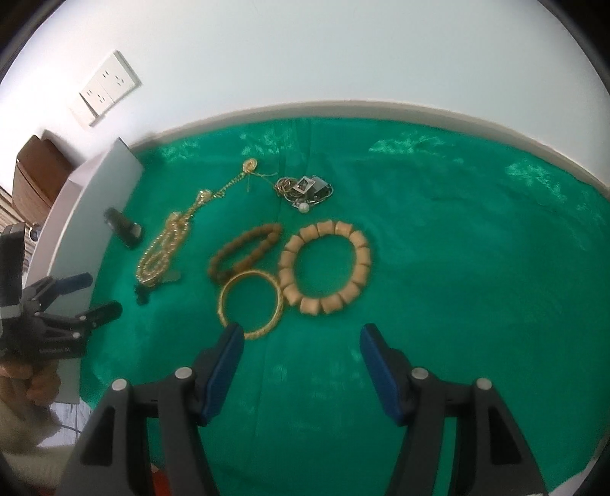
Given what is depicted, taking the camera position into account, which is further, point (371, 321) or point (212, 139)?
point (212, 139)

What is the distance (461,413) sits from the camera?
5.8 cm

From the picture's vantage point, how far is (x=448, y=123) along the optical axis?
211 mm

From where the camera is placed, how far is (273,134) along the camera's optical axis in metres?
0.276

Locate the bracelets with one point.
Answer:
(324,267)

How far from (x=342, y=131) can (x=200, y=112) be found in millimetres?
232

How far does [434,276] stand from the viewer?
18.6 centimetres

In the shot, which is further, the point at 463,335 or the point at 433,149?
the point at 433,149

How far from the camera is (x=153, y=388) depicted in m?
0.065

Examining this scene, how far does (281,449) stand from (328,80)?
395mm

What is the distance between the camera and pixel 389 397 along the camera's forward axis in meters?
0.070

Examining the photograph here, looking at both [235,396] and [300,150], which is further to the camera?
[300,150]

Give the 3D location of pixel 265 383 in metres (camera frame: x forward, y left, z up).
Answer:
(0.182, 0.031, -0.103)

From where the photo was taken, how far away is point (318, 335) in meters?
0.190

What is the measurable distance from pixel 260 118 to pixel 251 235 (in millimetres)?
180

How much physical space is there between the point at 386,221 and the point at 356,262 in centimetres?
5.6

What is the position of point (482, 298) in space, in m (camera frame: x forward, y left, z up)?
(0.166, -0.166, -0.032)

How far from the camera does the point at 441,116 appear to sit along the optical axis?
0.209 m
